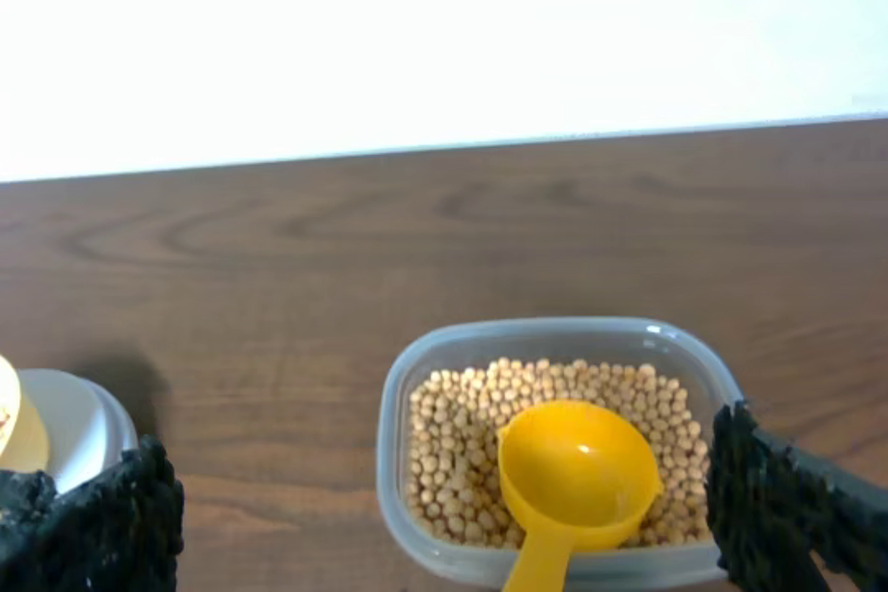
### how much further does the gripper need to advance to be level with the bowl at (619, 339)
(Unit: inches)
6.5

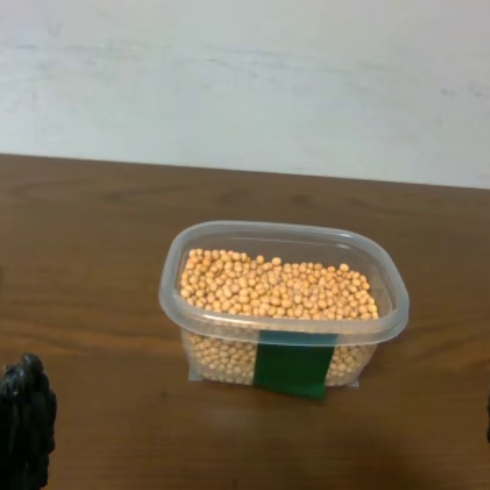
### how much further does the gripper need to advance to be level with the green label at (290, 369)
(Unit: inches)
5.9

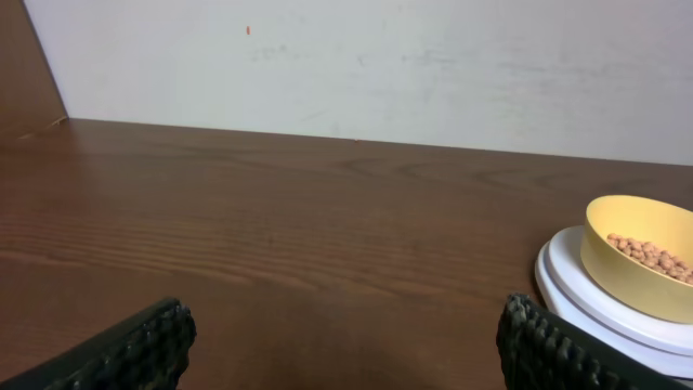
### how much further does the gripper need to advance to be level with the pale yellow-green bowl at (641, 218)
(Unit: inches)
8.4

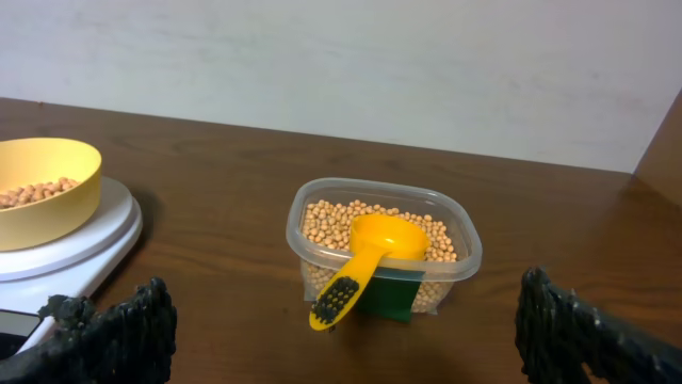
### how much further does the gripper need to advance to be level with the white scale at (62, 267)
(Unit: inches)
5.9

